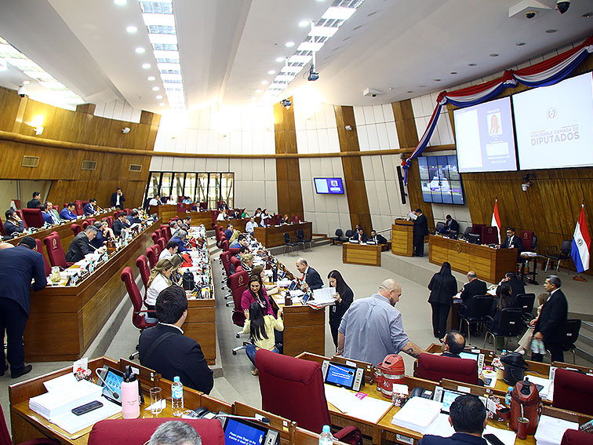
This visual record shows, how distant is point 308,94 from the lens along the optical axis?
60.3ft

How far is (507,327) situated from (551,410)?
4.02 meters

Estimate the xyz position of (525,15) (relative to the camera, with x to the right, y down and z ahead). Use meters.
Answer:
(4.39, -3.98, 8.38)

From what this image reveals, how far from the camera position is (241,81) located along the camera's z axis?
13.8m

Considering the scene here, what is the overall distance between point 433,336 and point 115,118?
14155 mm

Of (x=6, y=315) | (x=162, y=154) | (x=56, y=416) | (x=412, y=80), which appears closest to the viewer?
(x=56, y=416)

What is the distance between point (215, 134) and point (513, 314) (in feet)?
52.4

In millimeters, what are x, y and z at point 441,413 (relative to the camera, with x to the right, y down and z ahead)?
(938, 1243, 2816)

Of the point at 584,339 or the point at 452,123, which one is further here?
the point at 452,123

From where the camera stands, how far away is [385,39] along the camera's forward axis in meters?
10.9

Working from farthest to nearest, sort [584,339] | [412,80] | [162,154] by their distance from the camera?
[162,154], [412,80], [584,339]

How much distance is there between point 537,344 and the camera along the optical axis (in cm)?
555

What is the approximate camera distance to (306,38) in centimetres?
981

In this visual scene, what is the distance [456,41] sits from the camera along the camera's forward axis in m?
10.1

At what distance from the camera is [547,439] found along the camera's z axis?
2.56 metres

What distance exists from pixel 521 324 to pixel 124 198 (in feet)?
51.4

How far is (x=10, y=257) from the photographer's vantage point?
4056 millimetres

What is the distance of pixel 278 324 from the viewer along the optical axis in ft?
17.7

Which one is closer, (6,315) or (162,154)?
(6,315)

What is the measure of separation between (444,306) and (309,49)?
23.2 feet

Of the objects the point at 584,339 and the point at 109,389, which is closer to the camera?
the point at 109,389

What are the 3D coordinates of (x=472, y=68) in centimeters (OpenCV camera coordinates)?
(487, -426, 1203)

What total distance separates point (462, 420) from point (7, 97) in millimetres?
12278
